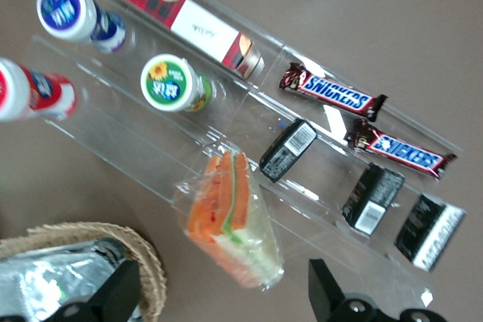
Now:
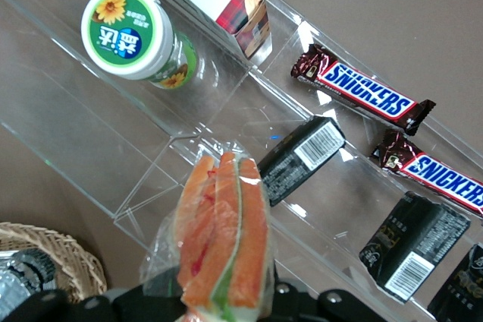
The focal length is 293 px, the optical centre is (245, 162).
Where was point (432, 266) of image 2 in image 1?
[384, 210]
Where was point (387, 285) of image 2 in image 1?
[356, 226]
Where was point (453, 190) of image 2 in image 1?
[408, 158]
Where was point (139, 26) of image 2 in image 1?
[177, 79]
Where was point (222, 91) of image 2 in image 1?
[231, 108]
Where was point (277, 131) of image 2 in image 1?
[275, 129]
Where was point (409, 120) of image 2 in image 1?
[369, 111]
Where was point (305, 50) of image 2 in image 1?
[288, 68]
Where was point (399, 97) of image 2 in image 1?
[360, 95]
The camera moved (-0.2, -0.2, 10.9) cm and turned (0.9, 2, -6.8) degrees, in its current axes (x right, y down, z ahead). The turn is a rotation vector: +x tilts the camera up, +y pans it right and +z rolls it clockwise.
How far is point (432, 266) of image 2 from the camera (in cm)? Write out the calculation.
Match in image 1: (384, 210)
Lens distortion: small
Without the rotation = (384, 210) rotated by (-0.9, -2, 6.8) degrees = (365, 229)
Shift in x = 365 - 432 = -67 px
Pixels from centre = 365 - 245 = 120 px
Depth = (focal length * move right - pixels from centre * move ahead) / shift = (293 * (-0.2) - 120 * 10.9) / (-67) = (-58.6 - 1308) / (-67) = -1366.6 / (-67) = 20.4 cm
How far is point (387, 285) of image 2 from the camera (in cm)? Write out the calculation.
Match in image 1: (356, 226)
Lens distortion: small
Without the rotation = (356, 226) rotated by (-0.9, -2, 6.8) degrees = (336, 242)
Shift in x = 336 - 387 = -51 px
Pixels from centre = 336 - 245 = 91 px
Depth = (focal length * move right - pixels from centre * move ahead) / shift = (293 * (-0.2) - 91 * 10.9) / (-51) = (-58.6 - 991.9) / (-51) = -1050.5 / (-51) = 20.6 cm
